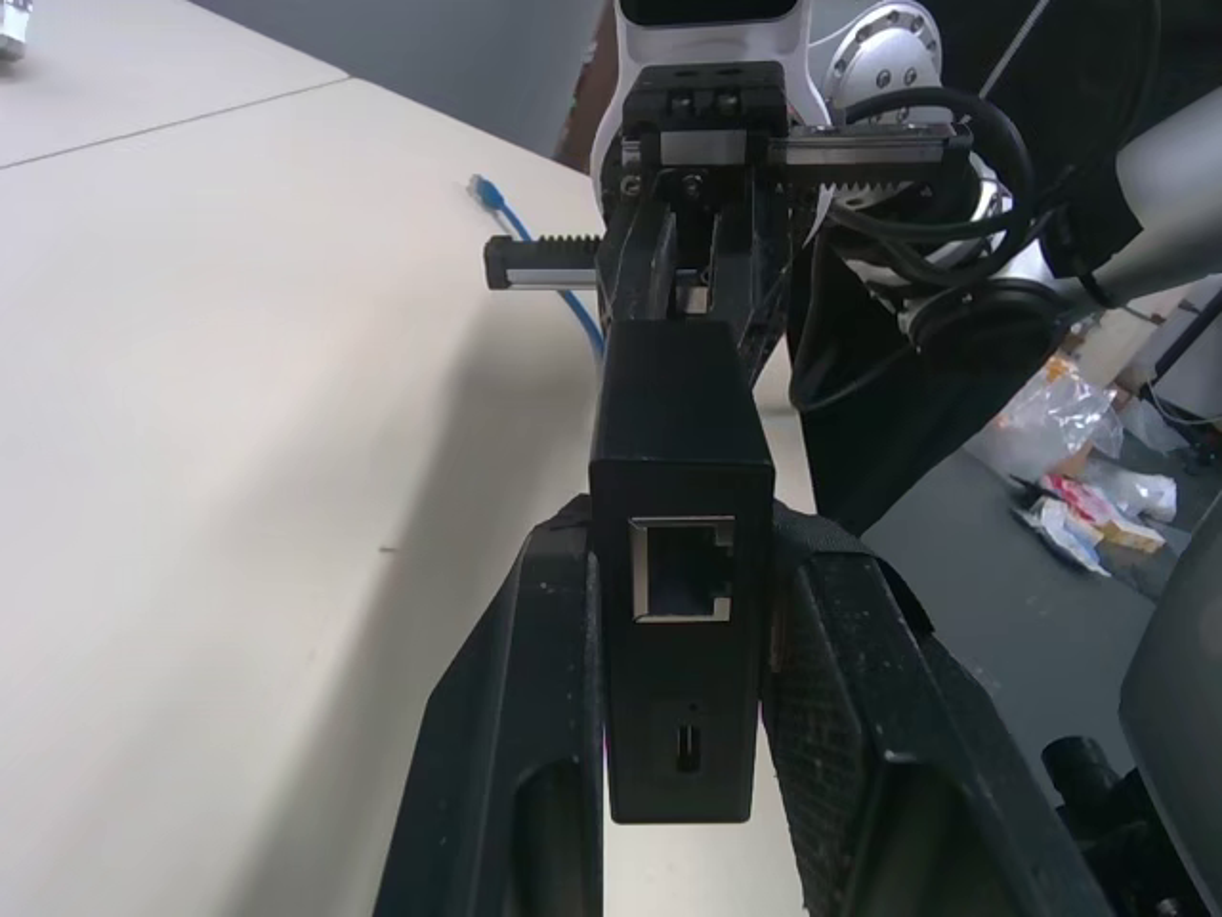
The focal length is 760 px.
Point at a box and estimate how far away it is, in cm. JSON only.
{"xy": [676, 575], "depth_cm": 8.0}
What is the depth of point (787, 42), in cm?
19.1
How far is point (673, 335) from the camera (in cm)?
10.9
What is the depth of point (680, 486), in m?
0.078
